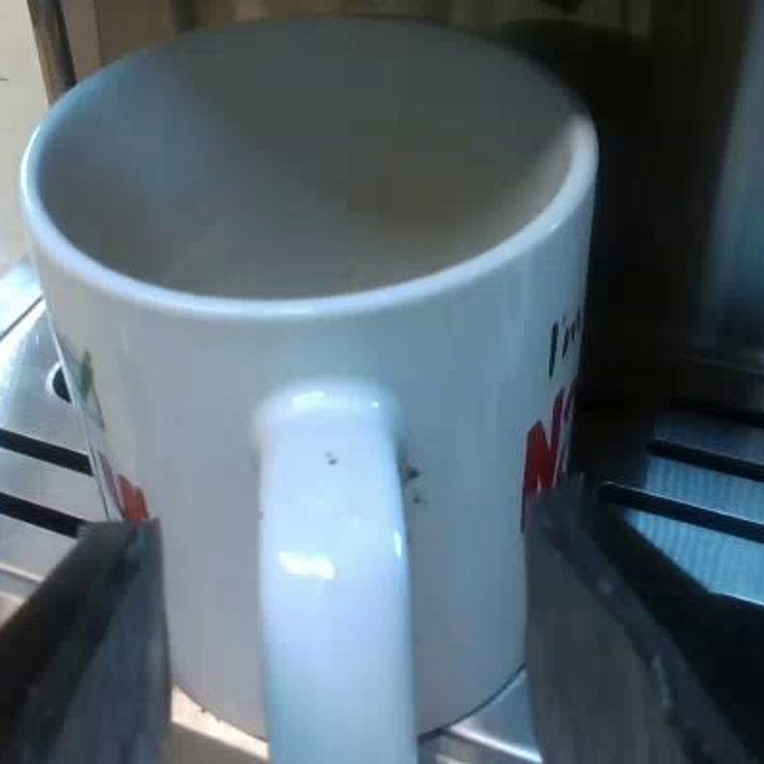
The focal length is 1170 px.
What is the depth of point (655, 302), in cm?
26.4
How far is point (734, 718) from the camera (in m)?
0.07
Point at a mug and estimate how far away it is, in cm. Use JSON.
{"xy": [452, 381], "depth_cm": 15.0}
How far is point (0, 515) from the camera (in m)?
0.24
